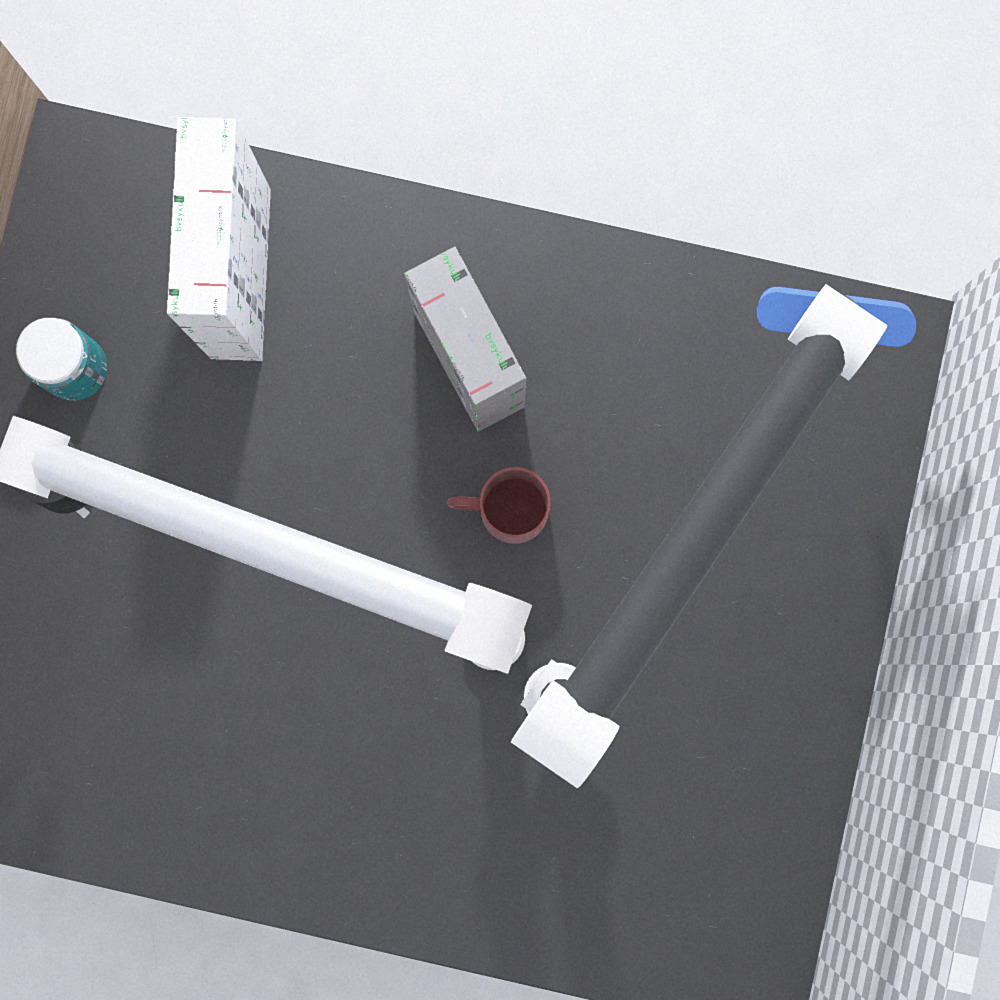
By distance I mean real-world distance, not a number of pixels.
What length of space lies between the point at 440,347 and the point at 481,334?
7.7 centimetres

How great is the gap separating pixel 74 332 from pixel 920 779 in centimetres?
99.3

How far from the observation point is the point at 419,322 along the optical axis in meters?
2.143

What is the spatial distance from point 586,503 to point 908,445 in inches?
14.62

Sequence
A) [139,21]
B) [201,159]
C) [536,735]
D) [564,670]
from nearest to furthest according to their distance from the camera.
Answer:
[536,735], [201,159], [564,670], [139,21]

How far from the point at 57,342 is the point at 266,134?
86.4 cm

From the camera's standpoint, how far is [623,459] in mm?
2134

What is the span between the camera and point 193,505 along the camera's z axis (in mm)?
1582

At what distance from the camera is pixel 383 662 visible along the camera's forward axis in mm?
2115

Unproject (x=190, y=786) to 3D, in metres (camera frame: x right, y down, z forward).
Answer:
(-0.346, 0.320, 2.103)

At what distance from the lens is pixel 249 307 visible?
79.76 inches

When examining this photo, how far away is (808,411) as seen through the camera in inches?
62.54

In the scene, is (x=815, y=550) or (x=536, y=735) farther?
(x=815, y=550)

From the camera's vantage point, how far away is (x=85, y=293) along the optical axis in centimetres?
215.2

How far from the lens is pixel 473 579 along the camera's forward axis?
2.122 metres

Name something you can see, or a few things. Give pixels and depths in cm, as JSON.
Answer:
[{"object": "jar", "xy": [61, 359], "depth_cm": 201.8}]

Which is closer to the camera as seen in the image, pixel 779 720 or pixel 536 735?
pixel 536 735

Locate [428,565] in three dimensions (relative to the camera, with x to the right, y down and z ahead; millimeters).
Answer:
(-81, 74, 2124)
